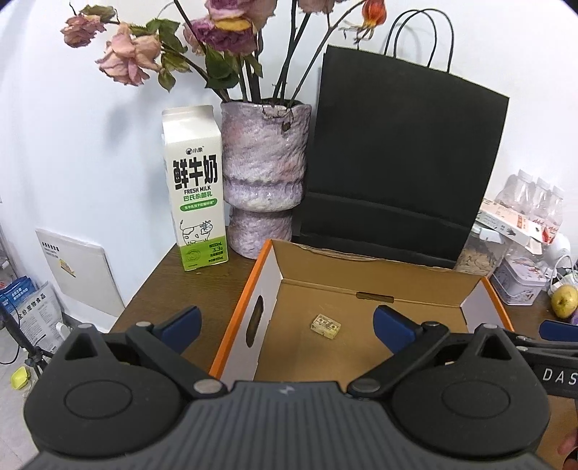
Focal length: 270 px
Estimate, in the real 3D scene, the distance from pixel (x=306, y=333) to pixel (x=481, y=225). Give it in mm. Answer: 314
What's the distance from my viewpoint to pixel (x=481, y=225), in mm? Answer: 344
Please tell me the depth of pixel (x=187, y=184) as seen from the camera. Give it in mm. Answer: 324
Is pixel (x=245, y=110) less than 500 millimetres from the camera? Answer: Yes
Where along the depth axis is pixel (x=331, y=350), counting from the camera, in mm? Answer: 297
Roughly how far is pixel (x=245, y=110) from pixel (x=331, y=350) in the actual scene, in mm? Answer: 304
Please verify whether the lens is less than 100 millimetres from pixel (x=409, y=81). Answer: No
